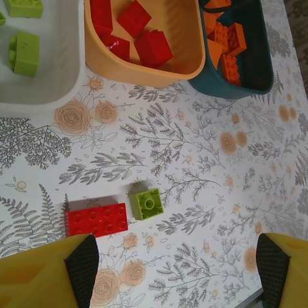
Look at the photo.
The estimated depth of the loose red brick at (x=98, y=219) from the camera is 27.0 centimeters.
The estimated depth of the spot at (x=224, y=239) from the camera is 38.6 centimeters.
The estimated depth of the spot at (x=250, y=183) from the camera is 44.1 centimeters.
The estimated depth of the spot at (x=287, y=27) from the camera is 62.9 centimeters.
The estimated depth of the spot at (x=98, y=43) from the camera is 25.3 centimeters.
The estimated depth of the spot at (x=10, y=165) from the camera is 25.5 centimeters.
